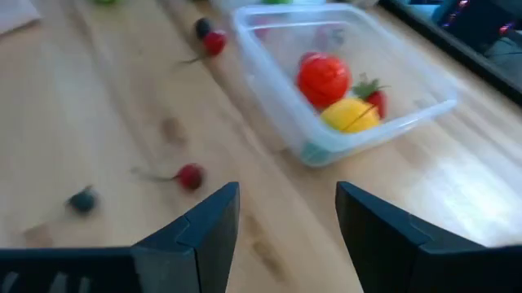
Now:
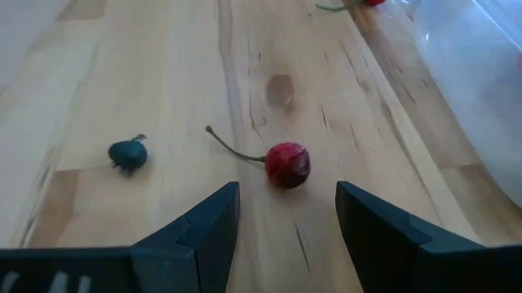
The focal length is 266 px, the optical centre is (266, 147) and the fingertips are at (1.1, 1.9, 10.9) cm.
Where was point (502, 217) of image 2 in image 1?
[300, 173]
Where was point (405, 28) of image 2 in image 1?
[240, 69]
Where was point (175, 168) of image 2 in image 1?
[119, 201]
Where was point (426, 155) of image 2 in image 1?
[263, 150]
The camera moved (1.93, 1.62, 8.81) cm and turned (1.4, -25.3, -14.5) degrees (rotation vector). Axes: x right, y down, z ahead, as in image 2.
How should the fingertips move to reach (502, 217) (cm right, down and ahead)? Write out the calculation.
Same point in image 1: (300, 173)
Lens distortion: small
Corrected for the turn = (300, 173) rotated by (-1.4, 25.3, 14.5) degrees = (424, 210)
Parallax in x = 424 - 502 = -78 px
Pixels from centre = 424 - 266 = 158 px
Depth = (focal length * move right - pixels from centre * move ahead) / parallax = (266 * 1.93 - 158 * 8.81) / (-78) = (513.38 - 1391.98) / (-78) = -878.6 / (-78) = 11.3 cm
Right of the camera ~ 10.2 cm
Down from the camera ~ 3.0 cm
From the fingertips = (right, down, depth) - fingertips = (10.2, 3.0, 11.3) - (1.1, 1.9, 10.9) = (9.1, 1.1, 0.4) cm
Would closing now pinch that exact spot? no
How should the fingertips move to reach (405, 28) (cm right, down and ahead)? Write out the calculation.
Same point in image 1: (240, 69)
Lens distortion: small
Corrected for the turn = (240, 69) rotated by (-1.4, 25.3, 14.5) degrees = (382, 82)
Parallax in y = 82 - 28 = 54 px
Pixels from centre = 82 - 147 = -65 px
Depth = (focal length * move down - pixels from centre * move ahead) / parallax = (266 * 1.62 - (-65) * 8.81) / 54 = (430.92 - (-572.65)) / 54 = 1003.57 / 54 = 18.6 cm
Right of the camera ~ 9.9 cm
Down from the camera ~ -8.4 cm
From the fingertips = (right, down, depth) - fingertips = (9.9, -8.4, 18.6) - (1.1, 1.9, 10.9) = (8.8, -10.3, 7.7) cm
Would closing now pinch that exact spot? no
